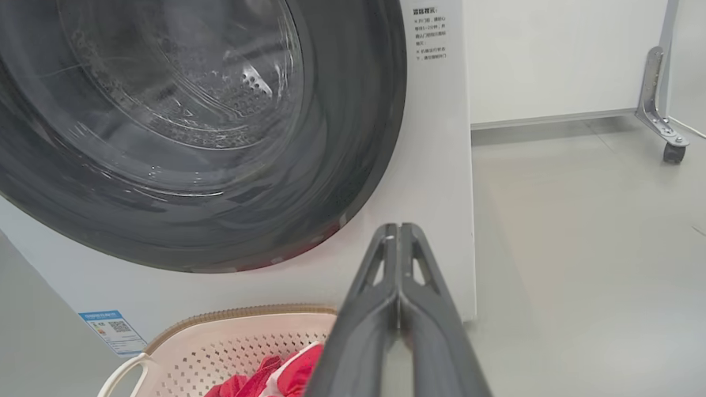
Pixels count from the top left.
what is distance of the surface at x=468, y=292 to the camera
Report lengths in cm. 56.2 cm
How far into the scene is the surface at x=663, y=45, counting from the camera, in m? 0.900 m
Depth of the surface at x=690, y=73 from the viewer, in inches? 50.3 in
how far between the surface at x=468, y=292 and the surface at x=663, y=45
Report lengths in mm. 881 mm
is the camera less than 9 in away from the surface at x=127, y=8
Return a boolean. false
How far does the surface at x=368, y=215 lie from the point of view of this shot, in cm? 48.9 cm
